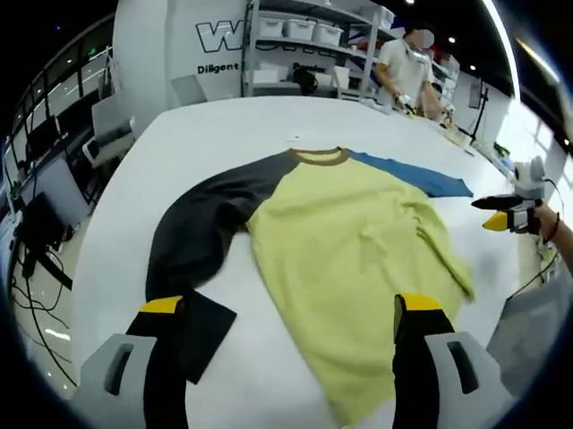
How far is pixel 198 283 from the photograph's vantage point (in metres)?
0.178

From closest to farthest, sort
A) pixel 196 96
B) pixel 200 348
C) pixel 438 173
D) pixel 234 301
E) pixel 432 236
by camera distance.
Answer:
1. pixel 200 348
2. pixel 234 301
3. pixel 432 236
4. pixel 438 173
5. pixel 196 96

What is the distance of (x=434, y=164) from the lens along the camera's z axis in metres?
0.476

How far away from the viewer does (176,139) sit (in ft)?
1.405

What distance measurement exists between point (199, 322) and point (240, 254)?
0.302 feet

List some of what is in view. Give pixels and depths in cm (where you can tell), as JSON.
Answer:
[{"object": "white table", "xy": [224, 125], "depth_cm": 50.1}, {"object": "black sleeve", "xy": [197, 241], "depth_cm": 20.2}, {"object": "person", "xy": [403, 67]}, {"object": "blue sleeve", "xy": [412, 174], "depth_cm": 38.5}]

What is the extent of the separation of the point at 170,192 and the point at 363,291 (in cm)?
32.2

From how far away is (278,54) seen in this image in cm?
185.3

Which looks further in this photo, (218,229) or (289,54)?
(289,54)

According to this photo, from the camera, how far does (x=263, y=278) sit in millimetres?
192

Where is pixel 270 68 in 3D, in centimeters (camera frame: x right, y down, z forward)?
(-23.0, -168.8, 170.9)

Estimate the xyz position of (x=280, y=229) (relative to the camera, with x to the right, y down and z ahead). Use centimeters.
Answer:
(-1.3, 1.8, 23.7)

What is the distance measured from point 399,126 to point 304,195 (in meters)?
0.797

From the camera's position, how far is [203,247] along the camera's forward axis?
19.9cm

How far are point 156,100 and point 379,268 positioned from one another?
7.802 feet

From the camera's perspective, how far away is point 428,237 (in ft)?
0.788

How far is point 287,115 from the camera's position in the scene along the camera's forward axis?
599 mm

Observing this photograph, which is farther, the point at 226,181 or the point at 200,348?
the point at 226,181
